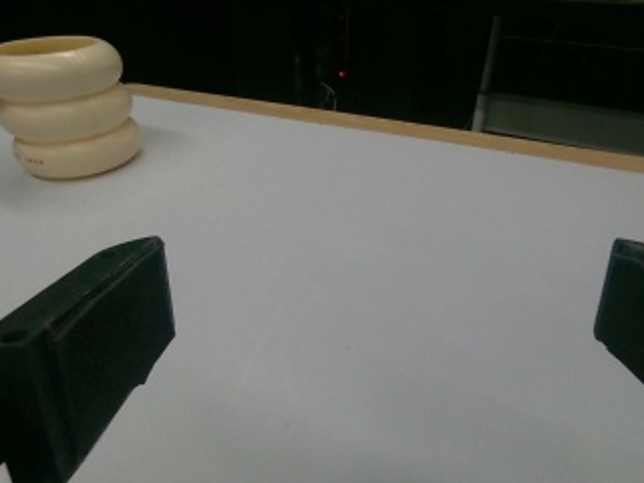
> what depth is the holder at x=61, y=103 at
Somewhere near 34.6 cm.
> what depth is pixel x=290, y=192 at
Somewhere near 35.0 cm.
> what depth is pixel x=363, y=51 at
Somewhere near 185.9 cm.
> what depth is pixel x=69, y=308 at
Somewhere near 6.4 cm.
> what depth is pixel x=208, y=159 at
Somewhere near 40.8 cm.
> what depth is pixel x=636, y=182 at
Somewhere near 34.5 cm.
